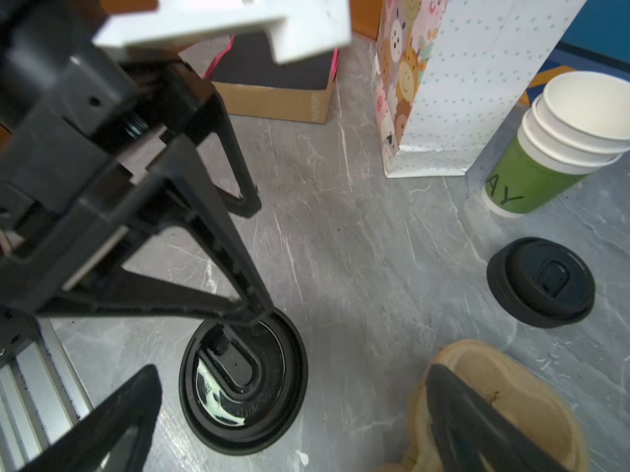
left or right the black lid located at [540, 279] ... Right
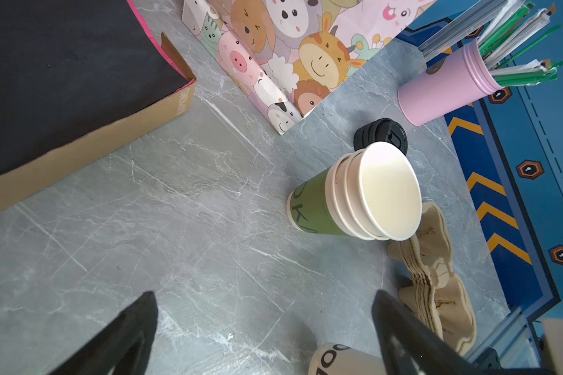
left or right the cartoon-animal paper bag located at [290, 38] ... Right
